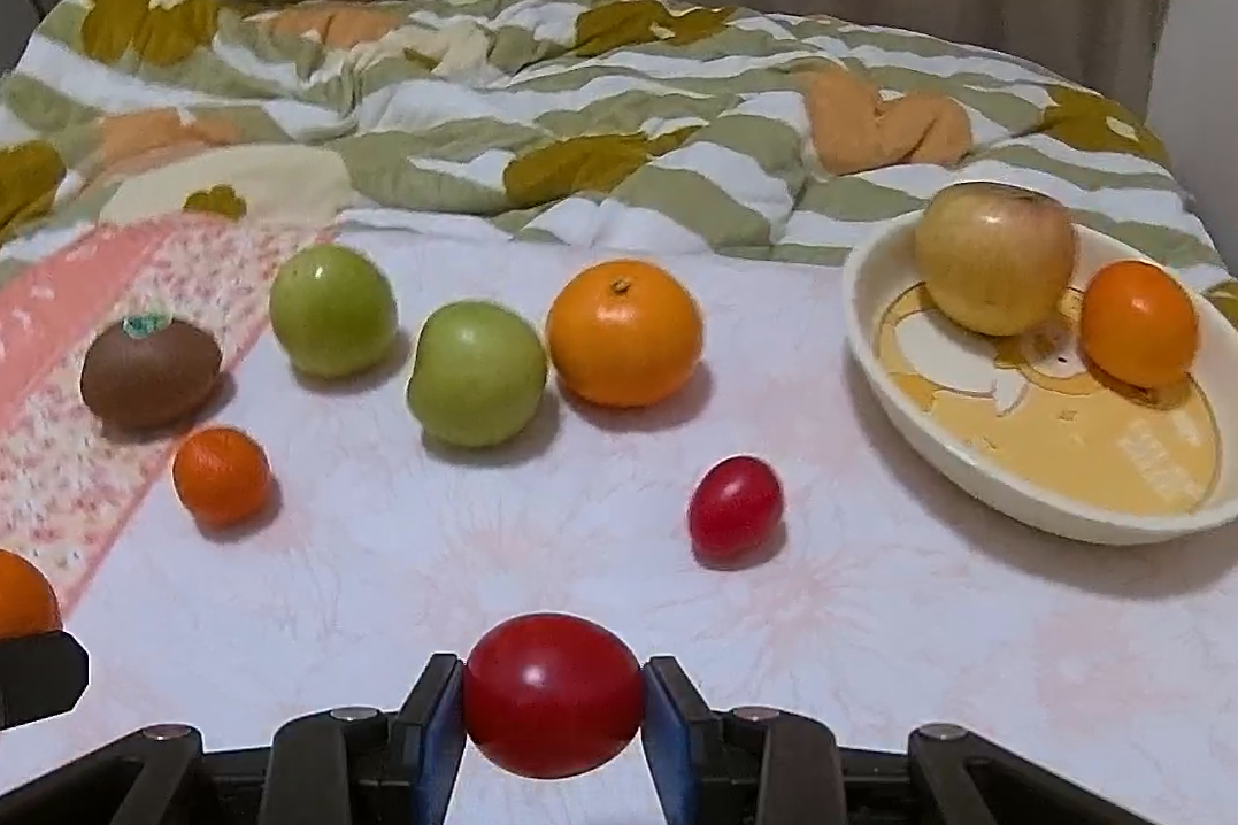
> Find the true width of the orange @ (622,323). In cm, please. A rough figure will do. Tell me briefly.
Just about 6 centimetres.
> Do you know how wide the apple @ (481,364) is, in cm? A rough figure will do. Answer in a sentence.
That'd be about 5 centimetres.
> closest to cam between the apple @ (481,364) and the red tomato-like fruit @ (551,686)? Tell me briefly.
The red tomato-like fruit, I think.
